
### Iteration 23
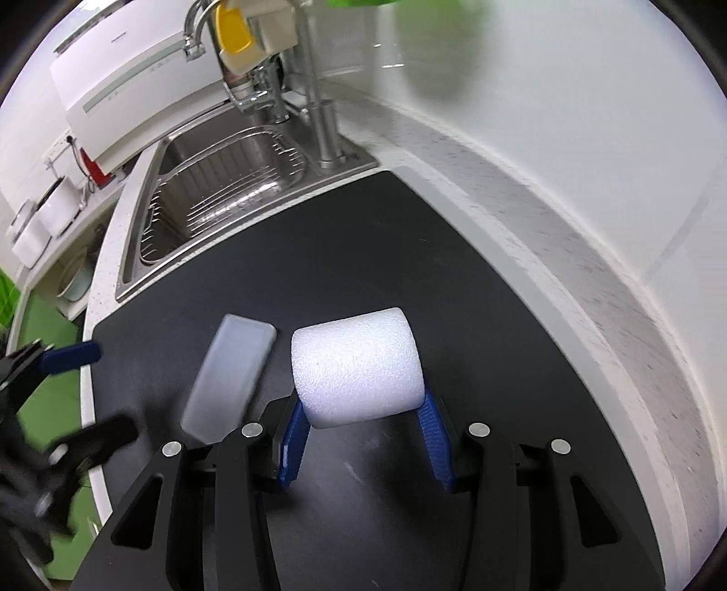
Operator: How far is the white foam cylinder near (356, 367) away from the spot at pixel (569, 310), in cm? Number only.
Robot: 21.1

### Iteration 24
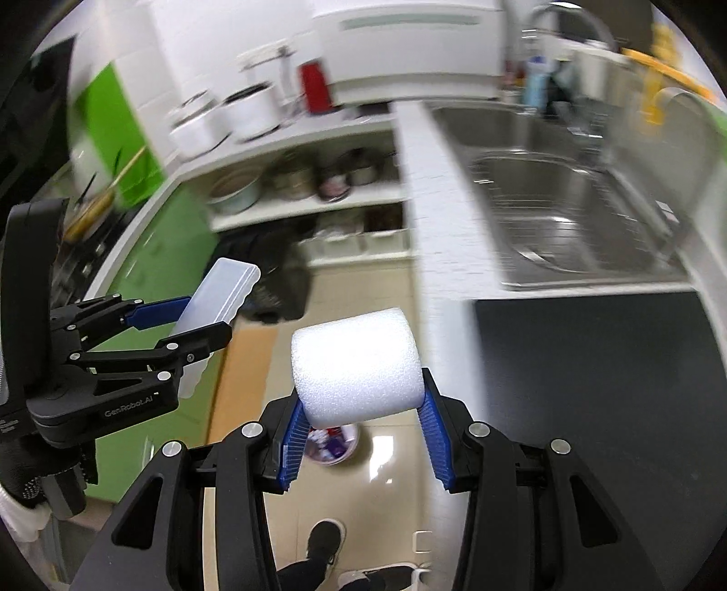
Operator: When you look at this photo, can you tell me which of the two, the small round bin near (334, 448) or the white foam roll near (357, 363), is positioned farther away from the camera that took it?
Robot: small round bin
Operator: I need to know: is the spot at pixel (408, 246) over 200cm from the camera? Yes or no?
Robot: No

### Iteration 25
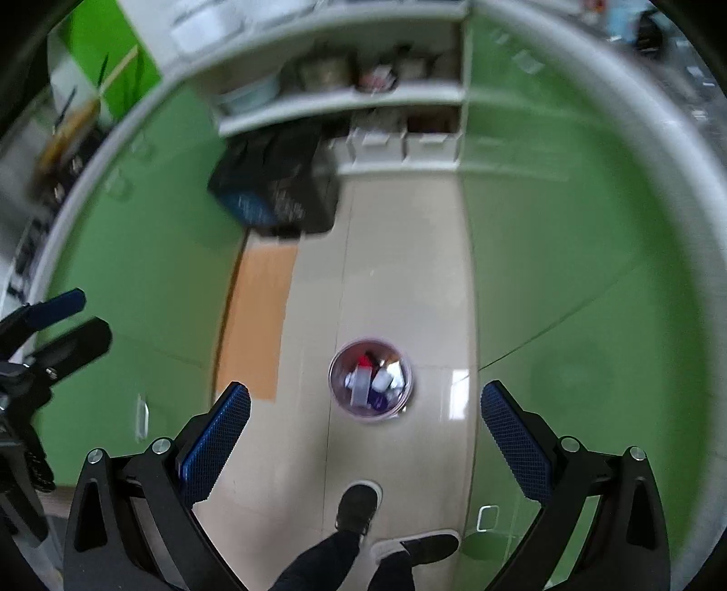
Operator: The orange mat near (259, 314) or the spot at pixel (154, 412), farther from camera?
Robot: orange mat near (259, 314)
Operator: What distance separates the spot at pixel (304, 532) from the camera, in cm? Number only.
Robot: 71.2
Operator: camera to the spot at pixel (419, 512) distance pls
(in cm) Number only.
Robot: 68.9
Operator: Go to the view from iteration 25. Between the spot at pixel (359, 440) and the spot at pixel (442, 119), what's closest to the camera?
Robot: spot at pixel (359, 440)
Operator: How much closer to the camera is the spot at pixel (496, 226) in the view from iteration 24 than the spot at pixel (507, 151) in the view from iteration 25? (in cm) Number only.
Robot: 10.3
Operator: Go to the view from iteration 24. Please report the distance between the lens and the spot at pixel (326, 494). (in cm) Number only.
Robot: 85.6
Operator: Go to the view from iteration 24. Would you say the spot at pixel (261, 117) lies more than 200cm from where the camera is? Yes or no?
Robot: No
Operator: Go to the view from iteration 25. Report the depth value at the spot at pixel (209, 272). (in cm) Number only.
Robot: 91.0
